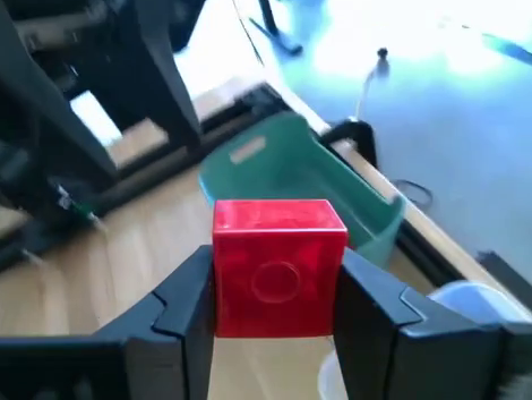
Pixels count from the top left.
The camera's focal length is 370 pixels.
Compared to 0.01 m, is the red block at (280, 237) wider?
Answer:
Yep.
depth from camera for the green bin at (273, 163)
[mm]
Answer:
Approx. 466 mm.
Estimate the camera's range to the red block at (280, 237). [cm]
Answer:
Approx. 8.6 cm.
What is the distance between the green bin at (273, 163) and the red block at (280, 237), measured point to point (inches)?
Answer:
Approx. 15.2 in.
